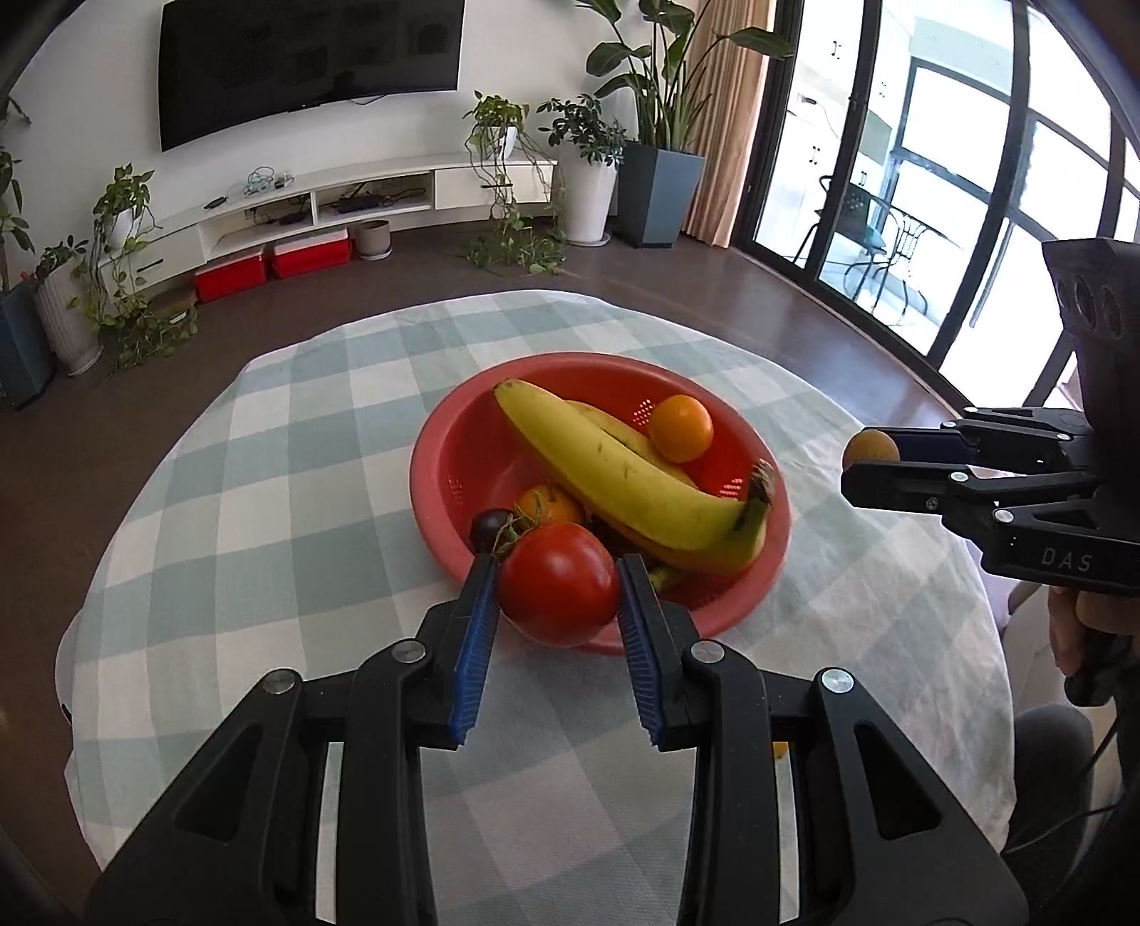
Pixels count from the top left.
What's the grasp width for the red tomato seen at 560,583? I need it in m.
0.032 m.
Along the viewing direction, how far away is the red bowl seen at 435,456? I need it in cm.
22.9 cm.
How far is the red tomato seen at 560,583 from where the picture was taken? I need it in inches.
4.2 in.
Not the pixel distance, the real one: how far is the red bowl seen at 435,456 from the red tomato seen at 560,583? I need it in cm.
14.2 cm.
